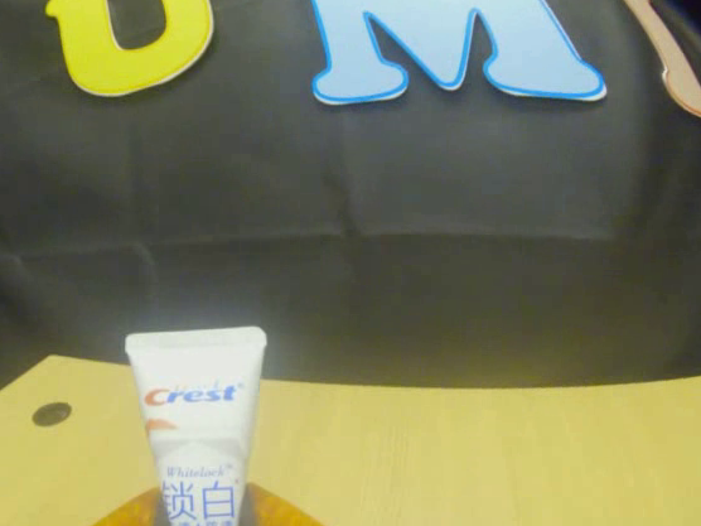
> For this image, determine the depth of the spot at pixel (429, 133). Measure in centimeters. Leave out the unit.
44.5
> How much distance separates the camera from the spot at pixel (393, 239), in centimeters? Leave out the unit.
48.2
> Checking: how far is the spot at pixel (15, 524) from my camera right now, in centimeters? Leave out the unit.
17.9
